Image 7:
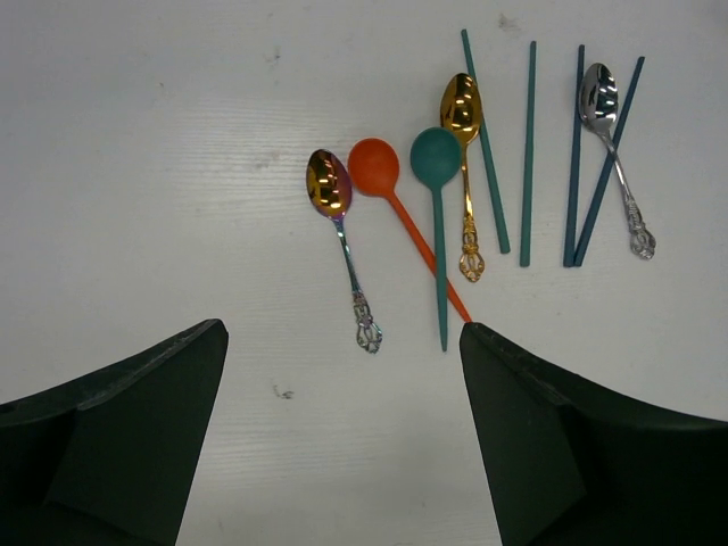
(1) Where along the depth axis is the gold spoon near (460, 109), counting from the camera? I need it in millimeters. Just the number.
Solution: 344
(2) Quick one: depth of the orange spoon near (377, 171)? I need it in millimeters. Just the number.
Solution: 344
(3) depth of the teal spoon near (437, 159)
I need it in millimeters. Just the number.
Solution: 350
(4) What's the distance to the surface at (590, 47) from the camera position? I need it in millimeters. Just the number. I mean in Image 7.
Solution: 369
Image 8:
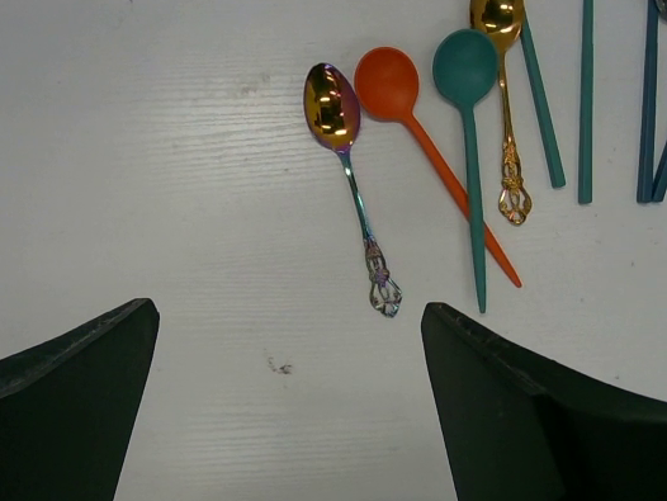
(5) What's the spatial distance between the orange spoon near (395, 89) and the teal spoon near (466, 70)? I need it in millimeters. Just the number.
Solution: 46
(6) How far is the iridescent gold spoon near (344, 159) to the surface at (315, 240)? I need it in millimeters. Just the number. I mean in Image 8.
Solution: 56
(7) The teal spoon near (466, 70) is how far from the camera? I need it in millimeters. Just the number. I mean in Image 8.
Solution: 314
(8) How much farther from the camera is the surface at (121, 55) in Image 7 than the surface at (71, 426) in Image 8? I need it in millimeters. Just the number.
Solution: 255
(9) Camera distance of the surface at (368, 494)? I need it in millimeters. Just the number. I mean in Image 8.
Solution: 318
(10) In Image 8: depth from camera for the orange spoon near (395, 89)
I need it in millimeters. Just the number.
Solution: 310
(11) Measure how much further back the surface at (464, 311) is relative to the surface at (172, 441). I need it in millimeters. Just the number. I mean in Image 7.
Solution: 251
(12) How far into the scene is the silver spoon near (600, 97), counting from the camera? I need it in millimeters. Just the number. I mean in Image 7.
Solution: 350
